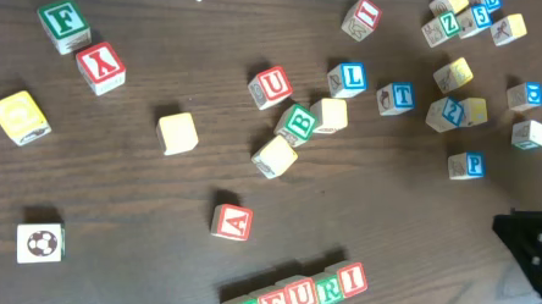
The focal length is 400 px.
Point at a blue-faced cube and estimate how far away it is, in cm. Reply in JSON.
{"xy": [347, 81], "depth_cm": 43.6}
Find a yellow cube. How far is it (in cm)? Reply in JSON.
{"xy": [176, 132], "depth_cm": 36.4}
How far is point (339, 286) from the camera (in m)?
0.415
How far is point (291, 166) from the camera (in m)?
0.437
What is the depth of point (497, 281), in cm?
54.1
